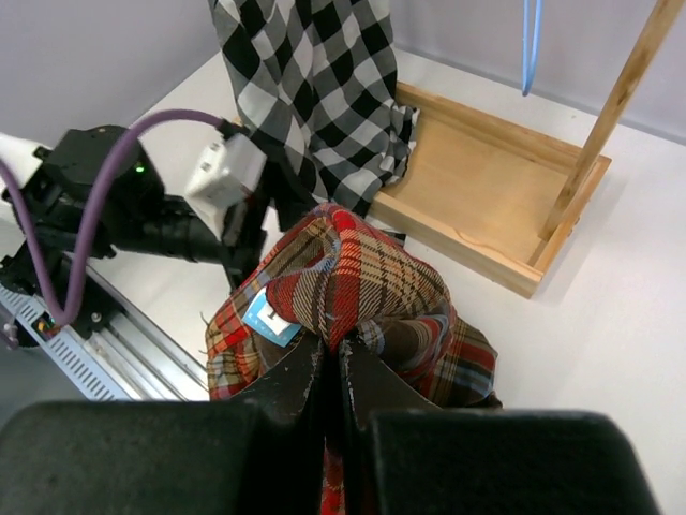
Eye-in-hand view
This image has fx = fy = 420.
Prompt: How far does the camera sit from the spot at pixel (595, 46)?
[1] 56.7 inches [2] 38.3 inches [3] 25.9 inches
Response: [3] 25.9 inches

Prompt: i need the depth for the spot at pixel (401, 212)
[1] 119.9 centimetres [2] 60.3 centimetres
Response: [2] 60.3 centimetres

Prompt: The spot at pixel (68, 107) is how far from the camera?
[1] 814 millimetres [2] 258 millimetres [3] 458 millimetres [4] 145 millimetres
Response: [1] 814 millimetres

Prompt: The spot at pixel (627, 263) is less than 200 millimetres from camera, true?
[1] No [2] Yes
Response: [1] No

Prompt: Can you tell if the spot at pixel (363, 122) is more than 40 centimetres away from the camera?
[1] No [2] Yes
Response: [2] Yes

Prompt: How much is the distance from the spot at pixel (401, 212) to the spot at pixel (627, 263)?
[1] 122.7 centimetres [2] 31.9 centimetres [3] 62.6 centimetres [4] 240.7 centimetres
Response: [2] 31.9 centimetres

